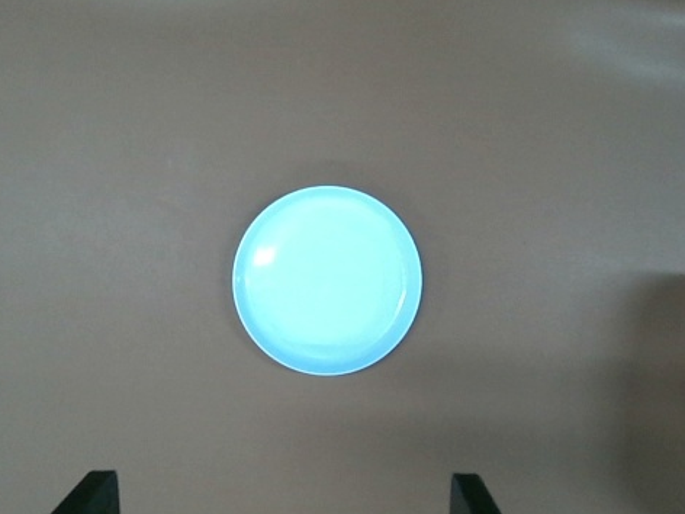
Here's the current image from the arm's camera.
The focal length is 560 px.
So how far away from us is the surface at x=34, y=2 in this picture? Tell me briefly.
56.6 cm or so.
Checking: how far is the surface at x=449, y=475 from my camera right now? Tell me briefly.
That's 56.6 cm.
Determine the distance from the surface at x=681, y=350 to the surface at x=34, y=2. Tell me briefly.
Roughly 75.2 cm in a straight line.
